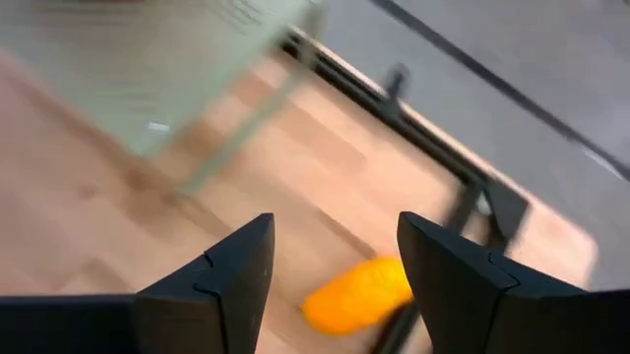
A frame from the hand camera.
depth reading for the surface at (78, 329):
3.4 centimetres
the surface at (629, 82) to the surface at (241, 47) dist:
229.5 centimetres
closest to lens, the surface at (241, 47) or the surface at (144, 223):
The surface at (241, 47)
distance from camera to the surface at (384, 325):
33.4 centimetres
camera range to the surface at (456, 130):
141.7 centimetres
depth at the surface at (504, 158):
141.5 centimetres
